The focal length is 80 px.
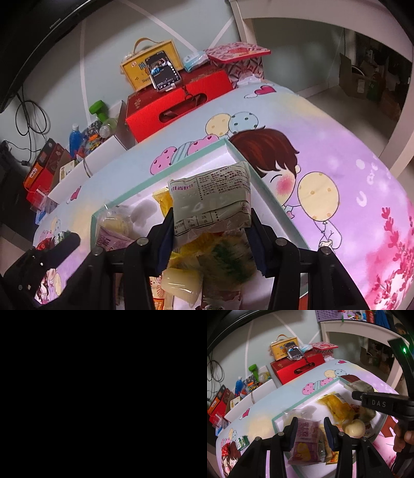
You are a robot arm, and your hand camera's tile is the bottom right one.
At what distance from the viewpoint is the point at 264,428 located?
23.3 cm

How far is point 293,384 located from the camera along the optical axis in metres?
0.36

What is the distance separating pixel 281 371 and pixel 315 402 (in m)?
0.28

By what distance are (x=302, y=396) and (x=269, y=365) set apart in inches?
19.16

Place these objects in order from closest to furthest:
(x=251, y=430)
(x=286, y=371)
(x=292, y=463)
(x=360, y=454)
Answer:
1. (x=360, y=454)
2. (x=292, y=463)
3. (x=251, y=430)
4. (x=286, y=371)

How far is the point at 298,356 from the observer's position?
433 millimetres

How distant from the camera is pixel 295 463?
0.12m

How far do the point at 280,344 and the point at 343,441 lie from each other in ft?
2.00

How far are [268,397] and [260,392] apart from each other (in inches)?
2.67

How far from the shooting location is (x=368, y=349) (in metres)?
1.11

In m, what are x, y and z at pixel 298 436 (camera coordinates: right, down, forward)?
(-0.022, 0.073, 0.143)

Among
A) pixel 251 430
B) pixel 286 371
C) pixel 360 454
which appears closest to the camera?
pixel 360 454

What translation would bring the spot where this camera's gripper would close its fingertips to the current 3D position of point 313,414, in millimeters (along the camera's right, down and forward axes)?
(11, 13, 111)

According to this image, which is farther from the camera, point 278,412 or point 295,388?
point 295,388

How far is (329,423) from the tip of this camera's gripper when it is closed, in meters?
0.04

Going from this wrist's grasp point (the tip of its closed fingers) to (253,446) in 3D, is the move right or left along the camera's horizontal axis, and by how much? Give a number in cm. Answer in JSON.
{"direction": "left", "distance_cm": 5.4}

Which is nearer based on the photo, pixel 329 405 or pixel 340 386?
pixel 329 405

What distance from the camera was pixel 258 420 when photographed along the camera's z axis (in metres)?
0.26

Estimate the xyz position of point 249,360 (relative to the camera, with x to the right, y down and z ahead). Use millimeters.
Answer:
(-482, -307, 435)

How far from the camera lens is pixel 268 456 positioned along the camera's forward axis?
0.551 feet

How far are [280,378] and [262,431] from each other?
0.29 m

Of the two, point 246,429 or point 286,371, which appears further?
point 286,371

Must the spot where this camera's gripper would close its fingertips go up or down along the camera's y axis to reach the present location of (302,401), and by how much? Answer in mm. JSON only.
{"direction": "up", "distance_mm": 26}

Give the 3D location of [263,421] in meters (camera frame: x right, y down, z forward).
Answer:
(-0.176, 0.086, 0.253)

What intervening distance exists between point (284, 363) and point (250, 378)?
0.997 ft

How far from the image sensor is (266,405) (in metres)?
0.31

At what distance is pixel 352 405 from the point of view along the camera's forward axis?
0.22 meters
